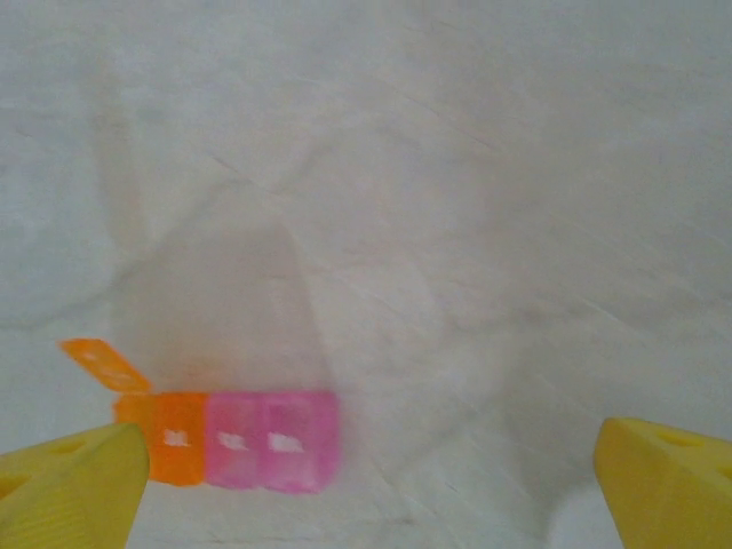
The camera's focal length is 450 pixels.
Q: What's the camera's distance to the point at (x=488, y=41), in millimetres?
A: Depth: 203 mm.
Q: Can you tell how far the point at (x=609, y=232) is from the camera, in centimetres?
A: About 17.4 cm.
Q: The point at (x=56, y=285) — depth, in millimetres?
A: Maybe 281 mm.
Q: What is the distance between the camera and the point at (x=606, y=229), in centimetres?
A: Close to 17.4 cm.
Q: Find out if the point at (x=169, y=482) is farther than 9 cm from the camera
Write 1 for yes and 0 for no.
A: 1
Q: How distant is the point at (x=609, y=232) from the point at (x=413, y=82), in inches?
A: 4.4 in
